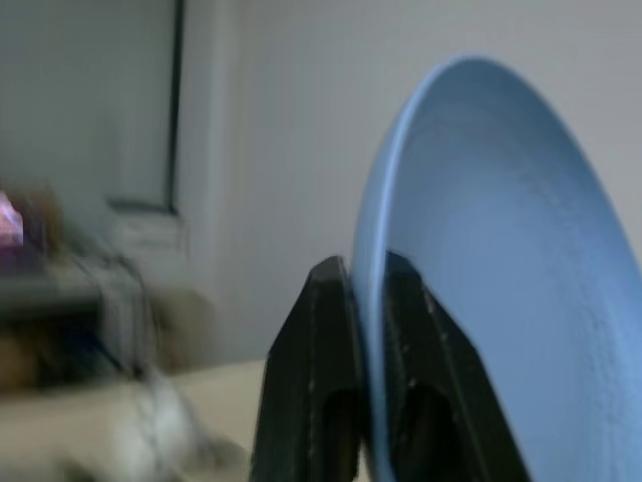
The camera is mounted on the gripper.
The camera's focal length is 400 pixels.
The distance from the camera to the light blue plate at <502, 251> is 16.3 centimeters.
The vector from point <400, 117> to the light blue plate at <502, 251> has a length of 10.0 centimeters.
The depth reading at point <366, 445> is 6.5 centimeters.
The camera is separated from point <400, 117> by 8.9 centimeters.
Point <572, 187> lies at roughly 18.5 centimeters from the camera.
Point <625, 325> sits 17.9 centimeters from the camera.
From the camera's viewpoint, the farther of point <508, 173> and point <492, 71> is point <508, 173>.
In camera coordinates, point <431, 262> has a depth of 13.0 centimeters.
